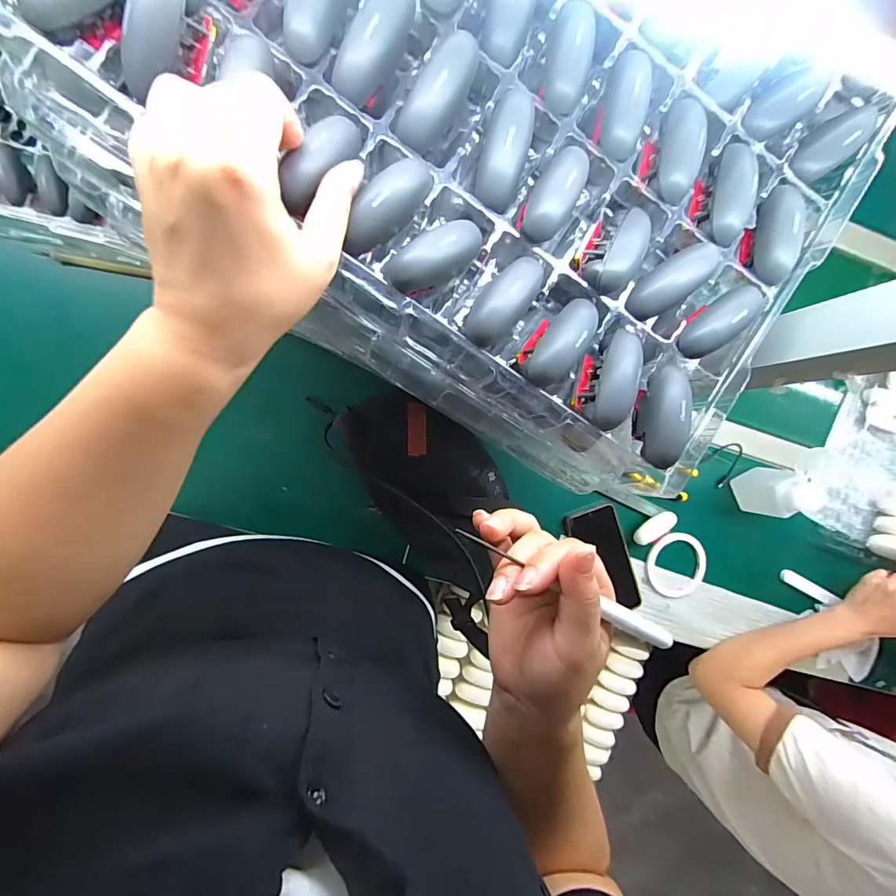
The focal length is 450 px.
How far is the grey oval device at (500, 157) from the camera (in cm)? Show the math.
Endpoints: (523, 87), (488, 207)
Real span ≈ 7.2 cm
Span in the image = √((523 - 488)² + (207 - 87)²) = 125 px
Distance = focal length · real span / span in the image = 450 · 7.2 / 125 = 25.9 cm
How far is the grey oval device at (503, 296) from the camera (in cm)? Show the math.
Endpoints: (538, 259), (471, 341)
Real span ≈ 6.2 cm
Span in the image = √((538 - 471)² + (341 - 259)²) = 106 px
Distance = focal length · real span / span in the image = 450 · 6.2 / 106 = 26.3 cm
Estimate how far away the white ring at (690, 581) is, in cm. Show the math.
Endpoints: (675, 531), (675, 599)
Real span ≈ 10.1 cm
Span in the image = 599 - 531 = 68 px
Distance = focal length · real span / span in the image = 450 · 10.1 / 68 = 66.8 cm
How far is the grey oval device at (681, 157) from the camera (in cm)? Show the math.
Endpoints: (689, 97), (673, 205)
Real span ≈ 6.7 cm
Span in the image = √((689 - 673)² + (205 - 97)²) = 109 px
Distance = focal length · real span / span in the image = 450 · 6.7 / 109 = 27.7 cm
